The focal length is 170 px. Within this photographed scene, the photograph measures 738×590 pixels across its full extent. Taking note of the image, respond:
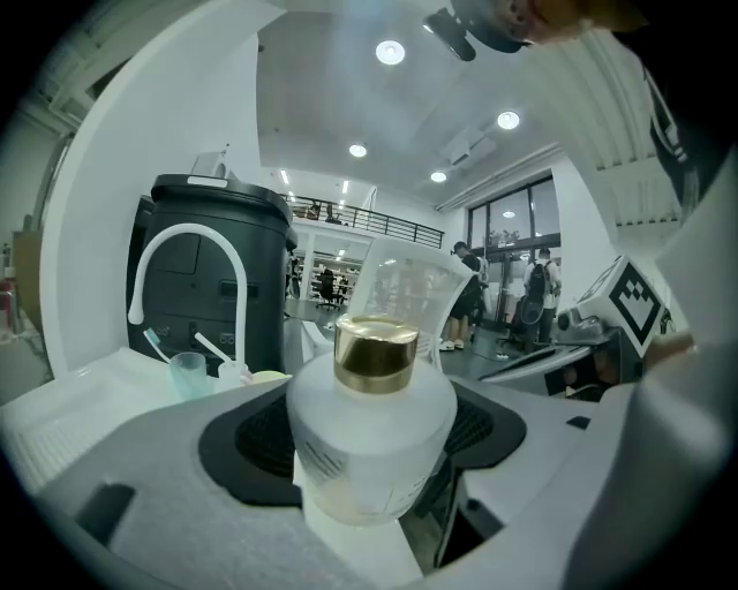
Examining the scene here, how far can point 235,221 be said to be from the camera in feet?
1.43

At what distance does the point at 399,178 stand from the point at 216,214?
6090 mm

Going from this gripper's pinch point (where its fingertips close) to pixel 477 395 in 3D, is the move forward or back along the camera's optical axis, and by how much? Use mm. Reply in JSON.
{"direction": "back", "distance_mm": 39}

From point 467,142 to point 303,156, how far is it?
179.89 inches

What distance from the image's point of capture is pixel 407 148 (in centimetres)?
394.5

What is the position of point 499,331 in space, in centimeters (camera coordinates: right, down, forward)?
(339.2, 100.1, 383.0)

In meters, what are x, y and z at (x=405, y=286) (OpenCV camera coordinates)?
(0.108, -0.019, 0.507)

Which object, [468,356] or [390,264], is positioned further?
[468,356]

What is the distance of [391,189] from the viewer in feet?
18.19

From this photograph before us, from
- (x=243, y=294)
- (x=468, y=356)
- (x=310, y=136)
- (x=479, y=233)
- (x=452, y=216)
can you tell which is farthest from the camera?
(x=452, y=216)

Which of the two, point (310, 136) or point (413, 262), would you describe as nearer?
point (413, 262)

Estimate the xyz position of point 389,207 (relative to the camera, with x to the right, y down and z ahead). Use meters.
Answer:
(0.707, -2.932, 5.631)

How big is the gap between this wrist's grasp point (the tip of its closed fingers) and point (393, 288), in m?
0.40

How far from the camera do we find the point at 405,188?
551.4 centimetres

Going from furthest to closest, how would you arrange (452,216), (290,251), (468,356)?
1. (452,216)
2. (468,356)
3. (290,251)

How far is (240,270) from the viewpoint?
0.805 feet

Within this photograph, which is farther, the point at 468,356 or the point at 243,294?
the point at 468,356

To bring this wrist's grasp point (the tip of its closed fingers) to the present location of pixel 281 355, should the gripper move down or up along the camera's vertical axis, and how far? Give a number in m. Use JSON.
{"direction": "down", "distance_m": 0.203}

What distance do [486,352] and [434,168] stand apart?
5.18 metres

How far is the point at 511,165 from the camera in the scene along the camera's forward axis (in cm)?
301.9

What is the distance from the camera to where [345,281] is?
5.18m

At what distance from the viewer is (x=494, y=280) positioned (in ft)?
14.31

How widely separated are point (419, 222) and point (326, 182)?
3465mm

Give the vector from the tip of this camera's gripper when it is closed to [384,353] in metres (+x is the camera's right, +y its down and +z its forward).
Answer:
(-0.001, -0.028, -0.041)

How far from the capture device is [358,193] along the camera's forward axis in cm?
550.3

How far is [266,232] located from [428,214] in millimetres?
6571

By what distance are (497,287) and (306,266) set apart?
5.62 meters
